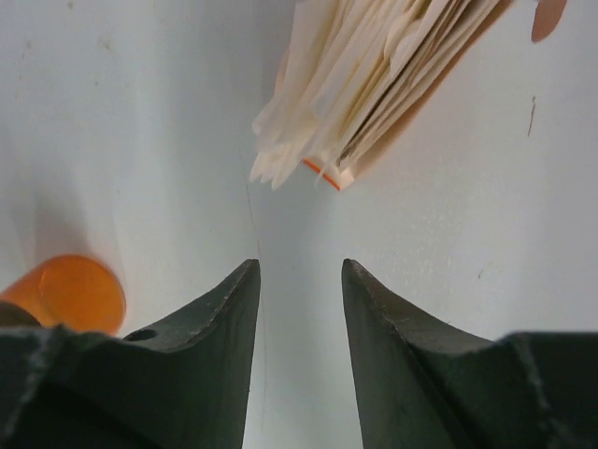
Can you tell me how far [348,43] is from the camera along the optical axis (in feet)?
0.47

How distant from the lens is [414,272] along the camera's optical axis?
284 mm

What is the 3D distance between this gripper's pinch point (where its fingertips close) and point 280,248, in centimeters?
14.5

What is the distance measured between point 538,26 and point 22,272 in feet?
1.37

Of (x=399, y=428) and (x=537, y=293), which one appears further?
(x=537, y=293)

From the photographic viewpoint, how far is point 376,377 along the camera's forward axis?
3.19 inches

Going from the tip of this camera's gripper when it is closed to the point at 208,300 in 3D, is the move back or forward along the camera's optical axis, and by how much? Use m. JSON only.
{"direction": "back", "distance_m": 0.049}

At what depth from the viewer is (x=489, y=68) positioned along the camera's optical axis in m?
0.24

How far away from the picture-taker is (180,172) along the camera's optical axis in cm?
28.8

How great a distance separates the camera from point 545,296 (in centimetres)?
27.5

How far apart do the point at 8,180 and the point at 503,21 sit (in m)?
0.40

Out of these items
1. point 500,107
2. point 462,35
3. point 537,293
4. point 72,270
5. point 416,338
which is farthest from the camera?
point 72,270

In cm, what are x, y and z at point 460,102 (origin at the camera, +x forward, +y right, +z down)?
(24.9, 10.8, -8.5)

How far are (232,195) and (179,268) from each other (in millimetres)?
81

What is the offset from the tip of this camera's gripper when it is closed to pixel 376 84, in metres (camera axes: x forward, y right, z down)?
(0.006, 0.032, -0.078)

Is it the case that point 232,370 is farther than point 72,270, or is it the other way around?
point 72,270

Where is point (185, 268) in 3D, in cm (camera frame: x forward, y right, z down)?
(30.9, -10.0, 3.6)

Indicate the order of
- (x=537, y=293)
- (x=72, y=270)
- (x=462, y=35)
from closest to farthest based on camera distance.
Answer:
(x=462, y=35) < (x=537, y=293) < (x=72, y=270)

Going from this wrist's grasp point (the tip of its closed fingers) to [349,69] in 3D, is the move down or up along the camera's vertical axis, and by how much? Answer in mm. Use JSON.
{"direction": "up", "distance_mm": 80}

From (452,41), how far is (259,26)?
15.8 cm

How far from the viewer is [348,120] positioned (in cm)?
17.6

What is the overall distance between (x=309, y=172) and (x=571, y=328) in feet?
0.77

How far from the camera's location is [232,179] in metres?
0.28

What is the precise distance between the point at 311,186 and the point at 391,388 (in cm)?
21.9

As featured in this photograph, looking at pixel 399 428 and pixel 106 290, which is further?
pixel 106 290

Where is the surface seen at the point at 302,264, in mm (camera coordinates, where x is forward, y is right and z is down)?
(294, -1, 30)

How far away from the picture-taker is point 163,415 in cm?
5.6
